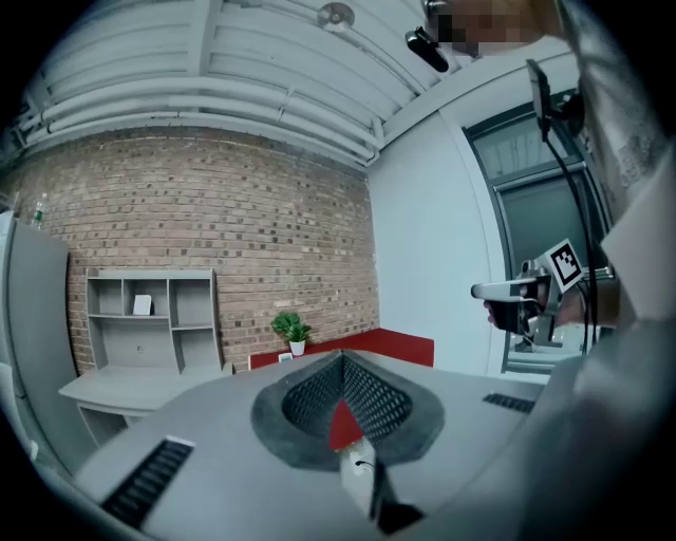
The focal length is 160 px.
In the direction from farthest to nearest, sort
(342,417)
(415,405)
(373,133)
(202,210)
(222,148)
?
(373,133)
(222,148)
(202,210)
(342,417)
(415,405)

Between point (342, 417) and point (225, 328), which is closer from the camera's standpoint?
point (342, 417)

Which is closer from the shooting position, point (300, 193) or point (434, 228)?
point (434, 228)

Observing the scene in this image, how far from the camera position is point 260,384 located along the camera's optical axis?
0.06 meters

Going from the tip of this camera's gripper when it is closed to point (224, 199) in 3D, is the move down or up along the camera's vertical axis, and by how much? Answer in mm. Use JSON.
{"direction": "up", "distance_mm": 578}

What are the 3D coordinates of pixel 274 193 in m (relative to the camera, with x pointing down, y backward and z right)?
(-0.630, -1.162, -0.505)

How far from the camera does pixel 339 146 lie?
1.41 metres

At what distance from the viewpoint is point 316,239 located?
1.34m

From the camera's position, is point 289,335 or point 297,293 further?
point 297,293

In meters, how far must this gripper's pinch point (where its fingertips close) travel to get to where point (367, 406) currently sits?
0.04

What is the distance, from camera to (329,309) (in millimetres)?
1337

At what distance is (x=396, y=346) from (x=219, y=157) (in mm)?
1987

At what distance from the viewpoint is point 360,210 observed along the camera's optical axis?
167.7 cm

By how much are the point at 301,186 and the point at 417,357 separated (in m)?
1.63

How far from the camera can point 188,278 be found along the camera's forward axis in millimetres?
705

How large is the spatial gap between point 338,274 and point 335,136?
1.28 meters

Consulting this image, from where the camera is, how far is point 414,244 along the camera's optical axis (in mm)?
1325

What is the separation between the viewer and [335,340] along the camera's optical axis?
1292mm

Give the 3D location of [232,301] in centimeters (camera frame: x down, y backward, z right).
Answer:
(19.9, -94.1, -69.0)

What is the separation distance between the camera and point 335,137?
1207 millimetres

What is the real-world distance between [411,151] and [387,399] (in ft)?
6.32

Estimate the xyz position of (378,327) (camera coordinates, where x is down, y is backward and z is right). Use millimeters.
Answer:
(599, -1638, 453)

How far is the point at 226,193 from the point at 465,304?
1.90 m

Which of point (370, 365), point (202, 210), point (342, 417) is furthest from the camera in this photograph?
point (202, 210)

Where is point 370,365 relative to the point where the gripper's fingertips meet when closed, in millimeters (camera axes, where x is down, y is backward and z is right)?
(4, 22, 13)

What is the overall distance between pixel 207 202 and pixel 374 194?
165.7cm

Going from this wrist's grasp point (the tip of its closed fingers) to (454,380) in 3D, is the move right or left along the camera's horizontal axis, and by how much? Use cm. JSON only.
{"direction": "right", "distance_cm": 4.9}
